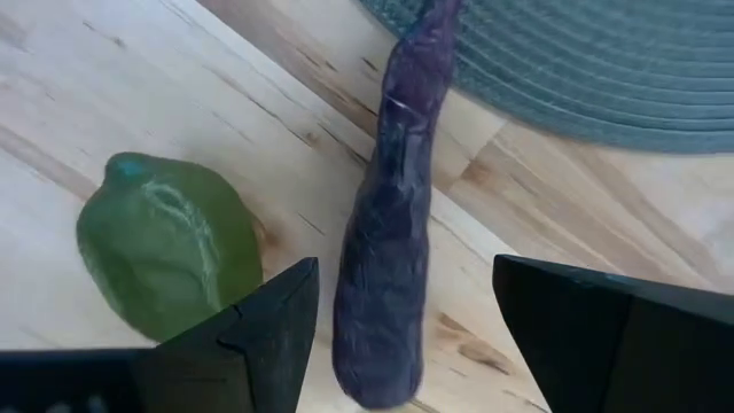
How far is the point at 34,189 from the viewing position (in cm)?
15.8

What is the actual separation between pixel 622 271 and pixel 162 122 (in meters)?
0.214

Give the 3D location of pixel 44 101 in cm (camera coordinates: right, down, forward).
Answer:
(-13.2, -4.3, 14.7)

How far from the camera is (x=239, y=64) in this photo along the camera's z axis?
0.143 meters

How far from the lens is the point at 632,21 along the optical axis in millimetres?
139

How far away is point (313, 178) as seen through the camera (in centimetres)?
15.7

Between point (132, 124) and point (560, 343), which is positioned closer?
point (560, 343)

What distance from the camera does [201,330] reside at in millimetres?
63

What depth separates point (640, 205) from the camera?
164 millimetres

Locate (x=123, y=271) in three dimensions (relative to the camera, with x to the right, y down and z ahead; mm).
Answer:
(-83, 21, 122)

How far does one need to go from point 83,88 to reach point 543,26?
0.592 ft

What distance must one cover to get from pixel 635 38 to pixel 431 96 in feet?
0.291

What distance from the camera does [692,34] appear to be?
14.1 cm

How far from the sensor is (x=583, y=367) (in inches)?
2.76

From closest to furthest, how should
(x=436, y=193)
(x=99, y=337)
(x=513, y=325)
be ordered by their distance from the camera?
(x=513, y=325), (x=436, y=193), (x=99, y=337)

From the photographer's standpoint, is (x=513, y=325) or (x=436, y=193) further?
(x=436, y=193)

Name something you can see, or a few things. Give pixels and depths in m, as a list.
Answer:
- purple eggplant [390,252]: 0.130 m
- green fruit [172,248]: 0.120 m

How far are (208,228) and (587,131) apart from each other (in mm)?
152
